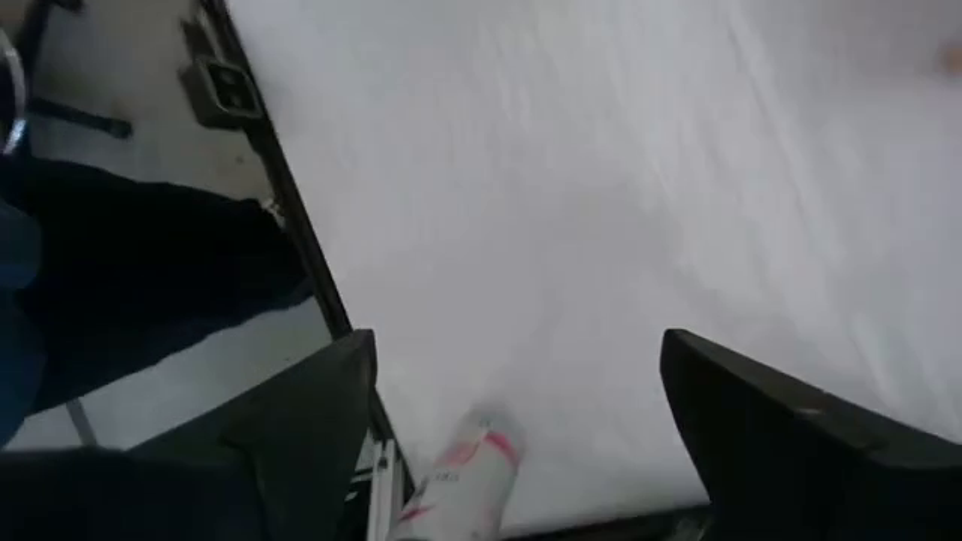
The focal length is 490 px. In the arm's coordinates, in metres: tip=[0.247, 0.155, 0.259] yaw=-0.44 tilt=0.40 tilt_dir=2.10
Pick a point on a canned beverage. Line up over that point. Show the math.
Canned beverage: at (453, 511)
Spot straight below the gripper: (615, 250)
Offset right in the image ≈ -0.074 m
Offset up in the image ≈ -0.142 m
Image right, in the arm's axes = (cos(yaw), sin(yaw)) = (cos(-0.44), sin(-0.44)) = (0.905, -0.426)
Image up, in the arm's axes = (-sin(yaw), cos(yaw)) = (0.426, 0.905)
Move = offset right × image right + offset up × image up = -0.074 × (0.905, -0.426) + (-0.142) × (0.426, 0.905) = (-0.127, -0.097) m
New position = tip + move = (0.247, 0.155) + (-0.127, -0.097) = (0.120, 0.058) m
Length of the move = √((-0.127)² + (-0.097)²) = 0.160 m
Lined up already (within 0.02 m)? 0.160 ≥ 0.02, so no
